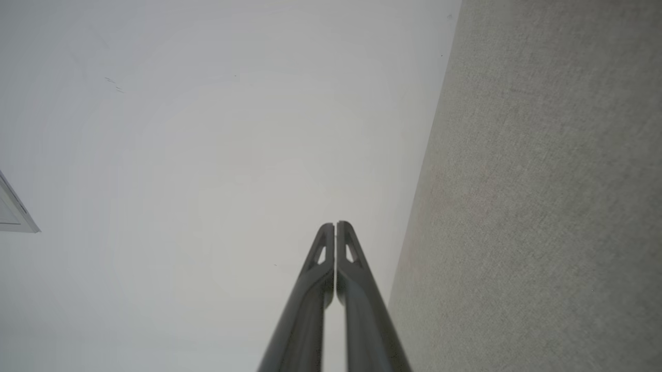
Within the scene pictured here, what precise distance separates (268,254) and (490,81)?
24.64 inches

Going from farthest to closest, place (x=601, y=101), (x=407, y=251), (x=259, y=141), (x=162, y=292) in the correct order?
1. (x=162, y=292)
2. (x=259, y=141)
3. (x=407, y=251)
4. (x=601, y=101)

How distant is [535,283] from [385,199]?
50.4cm

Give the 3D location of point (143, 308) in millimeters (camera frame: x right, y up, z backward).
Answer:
(-571, -381, -778)

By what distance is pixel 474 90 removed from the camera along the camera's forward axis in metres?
0.264

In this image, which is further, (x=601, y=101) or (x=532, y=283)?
(x=532, y=283)

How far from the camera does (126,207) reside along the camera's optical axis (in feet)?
2.099

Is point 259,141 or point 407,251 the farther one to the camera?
point 259,141

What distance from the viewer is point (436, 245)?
327mm

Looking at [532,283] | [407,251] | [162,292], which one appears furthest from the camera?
[162,292]

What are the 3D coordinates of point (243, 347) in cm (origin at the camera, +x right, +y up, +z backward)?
(-29.1, -55.3, -86.9)

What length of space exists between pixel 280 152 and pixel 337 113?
155 mm

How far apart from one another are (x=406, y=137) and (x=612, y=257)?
1.630 feet

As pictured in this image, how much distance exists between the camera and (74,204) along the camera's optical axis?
24.71 inches

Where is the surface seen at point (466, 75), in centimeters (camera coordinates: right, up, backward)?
(15.3, 12.2, -28.6)

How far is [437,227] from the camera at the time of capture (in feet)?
1.074

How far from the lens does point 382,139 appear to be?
60.2 centimetres

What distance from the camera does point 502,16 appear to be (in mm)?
226

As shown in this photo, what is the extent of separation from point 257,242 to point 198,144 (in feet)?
0.935

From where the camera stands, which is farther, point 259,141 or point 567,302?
point 259,141

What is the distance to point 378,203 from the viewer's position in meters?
0.679

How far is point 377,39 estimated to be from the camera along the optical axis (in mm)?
509

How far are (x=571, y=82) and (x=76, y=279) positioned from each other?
1085 millimetres
